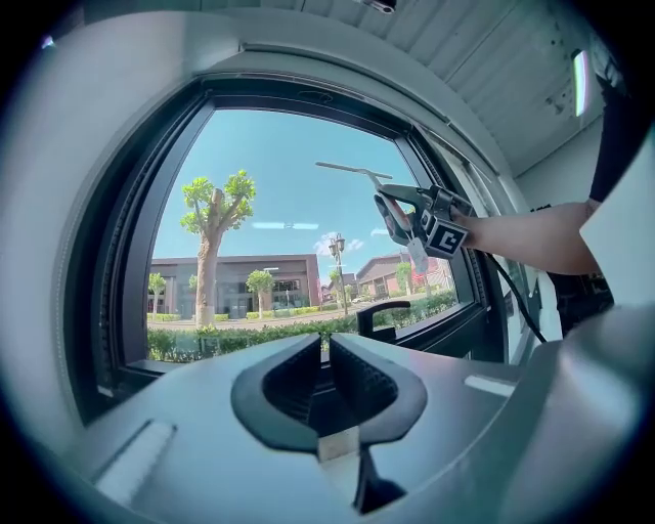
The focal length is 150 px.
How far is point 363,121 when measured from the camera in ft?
1.47

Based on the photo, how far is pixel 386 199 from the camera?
0.892 feet

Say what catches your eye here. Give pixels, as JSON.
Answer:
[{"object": "squeegee", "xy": [367, 172]}]

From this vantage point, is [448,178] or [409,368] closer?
[409,368]

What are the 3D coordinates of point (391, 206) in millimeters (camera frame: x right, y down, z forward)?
(121, -99, 269)

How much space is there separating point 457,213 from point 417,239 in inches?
3.56

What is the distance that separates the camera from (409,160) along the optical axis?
1.674 ft

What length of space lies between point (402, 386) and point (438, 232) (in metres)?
0.22

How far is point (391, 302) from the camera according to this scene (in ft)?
0.84

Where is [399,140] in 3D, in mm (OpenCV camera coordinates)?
(314, -509, 534)

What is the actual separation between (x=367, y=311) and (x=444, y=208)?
21.1cm

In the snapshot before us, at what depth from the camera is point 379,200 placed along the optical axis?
0.942 feet

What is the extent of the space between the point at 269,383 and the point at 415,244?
0.871ft

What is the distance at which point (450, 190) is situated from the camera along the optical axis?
408 millimetres

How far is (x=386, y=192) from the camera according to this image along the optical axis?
0.27m

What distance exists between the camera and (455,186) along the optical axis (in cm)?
40.4
